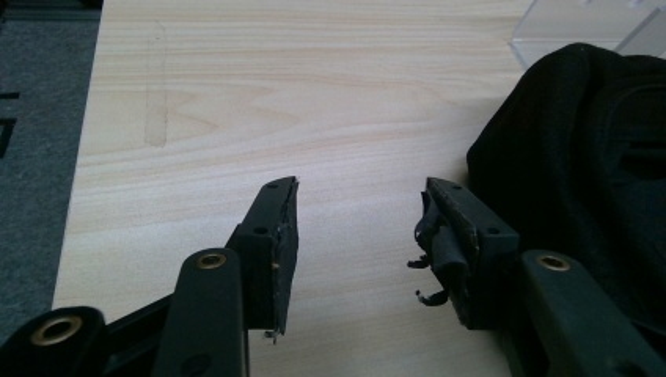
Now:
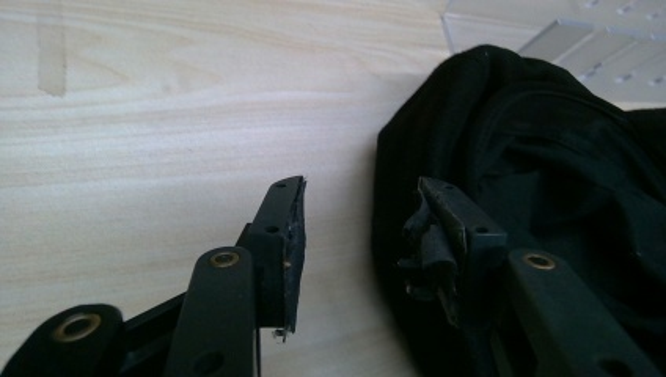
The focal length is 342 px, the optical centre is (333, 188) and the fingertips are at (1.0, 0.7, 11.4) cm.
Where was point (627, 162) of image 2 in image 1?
out of view
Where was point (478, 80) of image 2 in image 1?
[580, 74]
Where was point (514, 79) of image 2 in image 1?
[619, 75]
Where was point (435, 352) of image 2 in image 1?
out of view
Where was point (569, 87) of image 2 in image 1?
out of view
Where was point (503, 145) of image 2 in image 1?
[619, 151]
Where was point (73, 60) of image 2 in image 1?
[172, 116]
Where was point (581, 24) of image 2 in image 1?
out of view
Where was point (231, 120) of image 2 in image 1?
[313, 155]
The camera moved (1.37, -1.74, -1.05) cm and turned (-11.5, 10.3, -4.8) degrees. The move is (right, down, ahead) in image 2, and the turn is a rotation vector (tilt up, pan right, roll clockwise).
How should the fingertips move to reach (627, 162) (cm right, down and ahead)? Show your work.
In image 1: out of view, so can't triangulate
Depth by eye ≈ 18.9 cm
Right of the camera ≈ 16.4 cm
Down from the camera ≈ -1.5 cm
Offset = (right, down, depth) - fingertips = (16.4, -1.5, 18.9) - (1.0, 0.7, 11.4) = (15.4, -2.2, 7.5) cm
Is that point where the fingertips would close? no
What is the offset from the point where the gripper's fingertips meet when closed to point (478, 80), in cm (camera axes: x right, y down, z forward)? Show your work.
In image 1: (580, 74)
Lens distortion: small
Without the rotation = (580, 74) rotated by (11.5, -10.3, 4.8) degrees = (522, 28)
Disparity in y = 28 - 80 = -52 px
Pixels from centre = 28 - 188 = -160 px
Depth = (focal length × move down - pixels from centre × move ahead) / disparity = (342 × (-1.74) - (-160) × (-1.05)) / (-52) = (-595.08 - 168) / (-52) = -763.08 / (-52) = 14.7 cm
Right of the camera = (x - centre x) × depth / focal length = (478 - 333) × 14.7 / 342 = 6.2 cm
Down from the camera = (y - centre y) × depth / focal length = (80 - 188) × 14.7 / 342 = -4.6 cm
Offset = (right, down, depth) - fingertips = (6.2, -4.6, 14.7) - (1.0, 0.7, 11.4) = (5.2, -5.3, 3.3) cm
Is that point where the fingertips would close? no
